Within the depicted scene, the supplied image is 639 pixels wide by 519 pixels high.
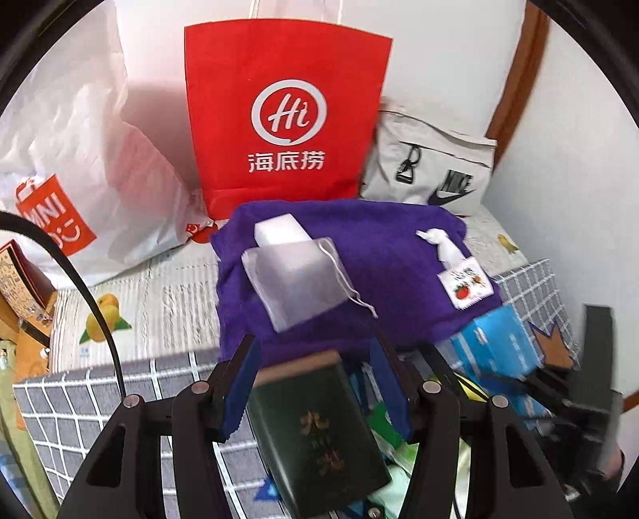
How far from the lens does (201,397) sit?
0.068 meters

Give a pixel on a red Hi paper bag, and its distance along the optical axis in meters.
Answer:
(288,116), 0.232 meters

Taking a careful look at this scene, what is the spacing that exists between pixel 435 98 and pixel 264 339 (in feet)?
1.891

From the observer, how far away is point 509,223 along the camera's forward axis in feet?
1.819

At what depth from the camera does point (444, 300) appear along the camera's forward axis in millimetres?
300

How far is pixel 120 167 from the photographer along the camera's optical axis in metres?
0.153

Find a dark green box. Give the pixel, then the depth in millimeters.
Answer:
(319, 430), 146 millimeters

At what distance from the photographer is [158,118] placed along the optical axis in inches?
10.50

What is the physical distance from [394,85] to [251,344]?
505mm

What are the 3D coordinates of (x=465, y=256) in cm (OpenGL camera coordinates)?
(23.0, 3.2, -32.4)

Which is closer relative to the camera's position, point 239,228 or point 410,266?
point 239,228

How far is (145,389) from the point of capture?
0.173 m

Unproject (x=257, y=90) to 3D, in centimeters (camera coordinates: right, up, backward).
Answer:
(-6.0, 19.7, -19.7)

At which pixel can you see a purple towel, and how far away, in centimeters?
(383,272), 31.2 centimeters

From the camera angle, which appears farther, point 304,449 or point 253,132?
point 253,132

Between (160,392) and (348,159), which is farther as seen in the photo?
(348,159)

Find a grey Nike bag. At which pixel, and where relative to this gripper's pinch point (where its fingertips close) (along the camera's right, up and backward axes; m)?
[435, 163], offset (0.196, 0.220, -0.204)

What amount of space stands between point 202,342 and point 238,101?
0.850ft

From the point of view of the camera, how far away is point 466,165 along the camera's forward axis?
1.174 ft

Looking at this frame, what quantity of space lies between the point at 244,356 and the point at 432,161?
391mm

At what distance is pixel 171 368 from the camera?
0.191 meters

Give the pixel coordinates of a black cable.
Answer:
(83, 289)

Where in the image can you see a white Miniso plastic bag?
(80,159)
